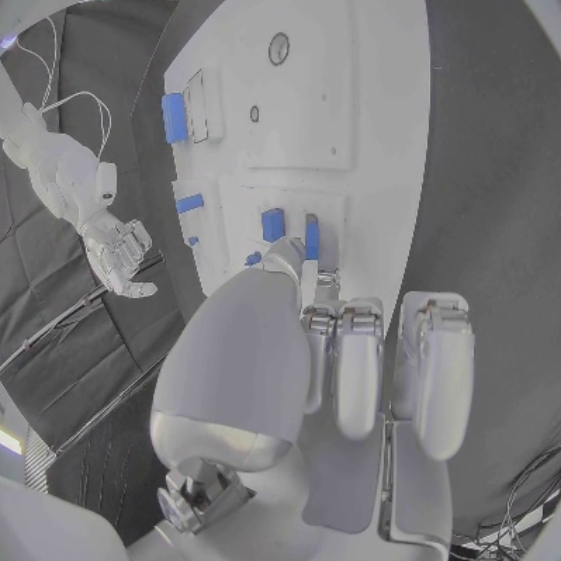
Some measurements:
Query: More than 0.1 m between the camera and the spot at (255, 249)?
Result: Yes
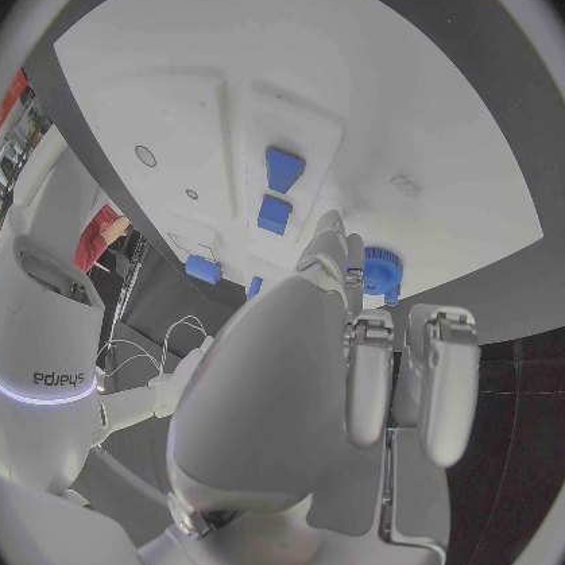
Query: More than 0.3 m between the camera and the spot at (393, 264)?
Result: No
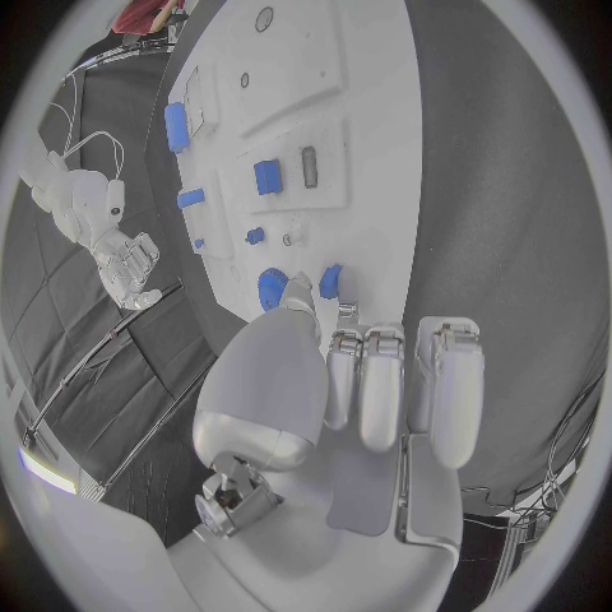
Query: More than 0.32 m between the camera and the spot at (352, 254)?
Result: No
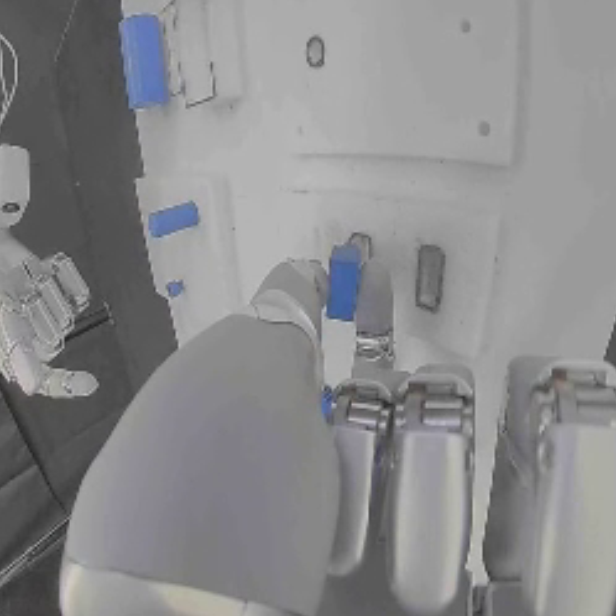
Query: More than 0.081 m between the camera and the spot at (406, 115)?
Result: Yes
